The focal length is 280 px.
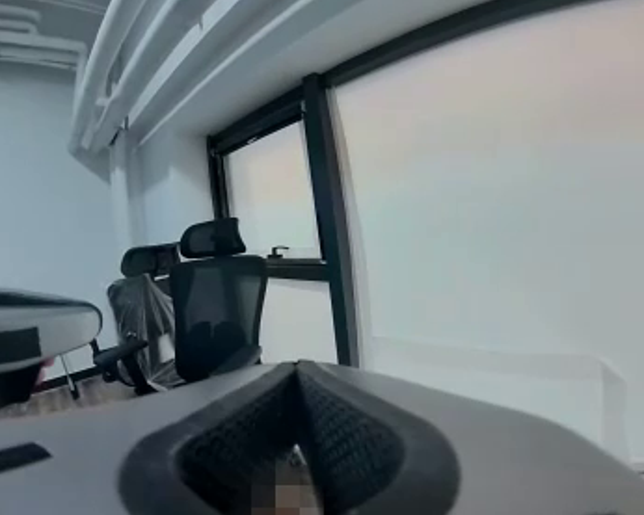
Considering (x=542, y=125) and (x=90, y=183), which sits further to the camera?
(x=90, y=183)

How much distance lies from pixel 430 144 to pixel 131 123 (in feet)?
6.949

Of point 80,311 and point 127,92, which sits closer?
point 80,311

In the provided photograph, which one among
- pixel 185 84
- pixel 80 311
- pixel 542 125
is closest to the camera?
pixel 80 311

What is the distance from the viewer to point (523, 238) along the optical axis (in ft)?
2.783

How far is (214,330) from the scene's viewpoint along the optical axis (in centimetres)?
118.1

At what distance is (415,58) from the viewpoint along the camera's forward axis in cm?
91.7

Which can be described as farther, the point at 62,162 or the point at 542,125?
the point at 62,162

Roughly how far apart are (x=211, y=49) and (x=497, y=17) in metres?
1.248

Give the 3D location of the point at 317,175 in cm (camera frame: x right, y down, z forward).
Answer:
(-1.8, -36.7, 121.9)

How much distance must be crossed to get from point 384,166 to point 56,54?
2.641m

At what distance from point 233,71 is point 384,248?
1061 millimetres

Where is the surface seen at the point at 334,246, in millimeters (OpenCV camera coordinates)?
(54, -49, 1235)

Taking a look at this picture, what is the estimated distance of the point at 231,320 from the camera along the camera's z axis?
1173mm

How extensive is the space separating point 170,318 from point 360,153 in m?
1.295

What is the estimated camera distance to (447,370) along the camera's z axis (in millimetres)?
1100

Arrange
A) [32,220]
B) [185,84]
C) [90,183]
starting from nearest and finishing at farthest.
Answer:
[185,84] < [32,220] < [90,183]

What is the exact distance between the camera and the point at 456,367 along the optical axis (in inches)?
42.25

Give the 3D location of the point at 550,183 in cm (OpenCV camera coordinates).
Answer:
(74.0, -21.8, 76.0)

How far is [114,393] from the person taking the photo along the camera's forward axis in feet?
6.079

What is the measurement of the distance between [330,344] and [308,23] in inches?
57.29

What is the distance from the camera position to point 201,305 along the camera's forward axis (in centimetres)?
121.0

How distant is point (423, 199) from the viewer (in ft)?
3.412
